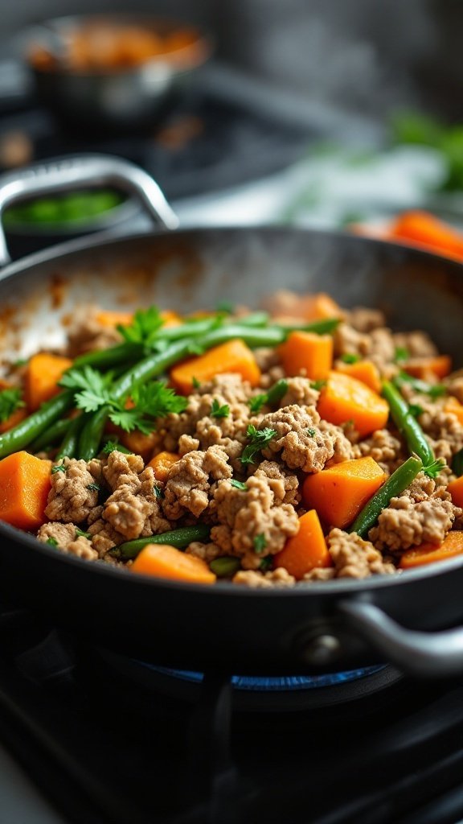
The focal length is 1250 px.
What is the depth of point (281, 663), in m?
0.46
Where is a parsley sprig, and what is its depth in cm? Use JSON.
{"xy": [120, 415], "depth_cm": 56.4}
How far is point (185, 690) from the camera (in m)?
0.51
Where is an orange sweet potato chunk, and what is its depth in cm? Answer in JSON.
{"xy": [217, 366], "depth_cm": 60.8}
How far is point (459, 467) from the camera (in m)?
0.56
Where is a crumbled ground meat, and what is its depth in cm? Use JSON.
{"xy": [251, 521], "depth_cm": 49.6}
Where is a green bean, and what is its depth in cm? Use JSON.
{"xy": [164, 538], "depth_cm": 51.5}
